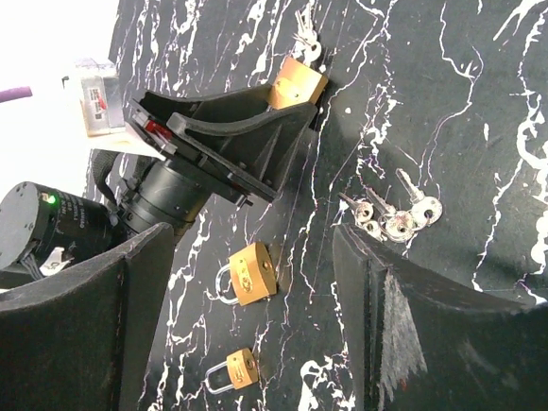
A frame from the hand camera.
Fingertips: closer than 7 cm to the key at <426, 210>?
no
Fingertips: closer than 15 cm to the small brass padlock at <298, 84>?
no
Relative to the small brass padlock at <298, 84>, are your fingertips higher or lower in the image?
lower
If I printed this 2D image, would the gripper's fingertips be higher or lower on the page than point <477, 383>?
higher
